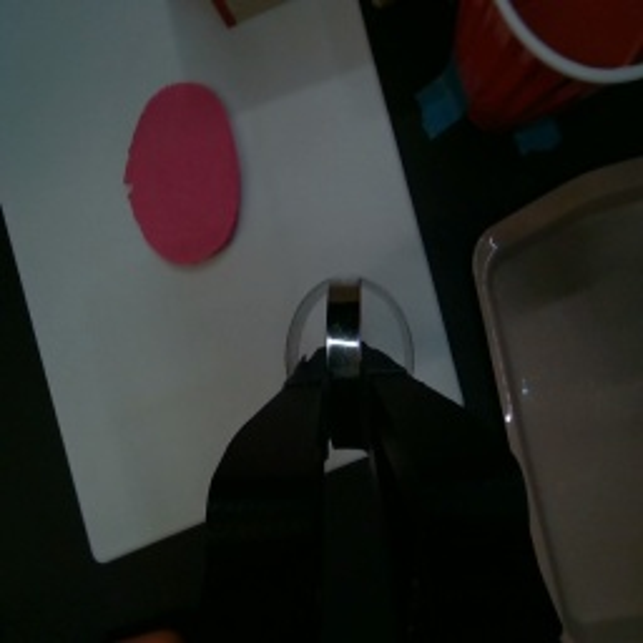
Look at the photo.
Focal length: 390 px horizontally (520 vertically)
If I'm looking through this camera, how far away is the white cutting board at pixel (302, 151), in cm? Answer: 25.7
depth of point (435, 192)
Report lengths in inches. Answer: 9.9
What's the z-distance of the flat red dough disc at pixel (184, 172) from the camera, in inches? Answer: 10.4
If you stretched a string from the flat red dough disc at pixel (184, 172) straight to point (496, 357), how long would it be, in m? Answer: 0.223
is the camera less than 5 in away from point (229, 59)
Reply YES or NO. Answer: NO
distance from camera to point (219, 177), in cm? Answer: 26.2
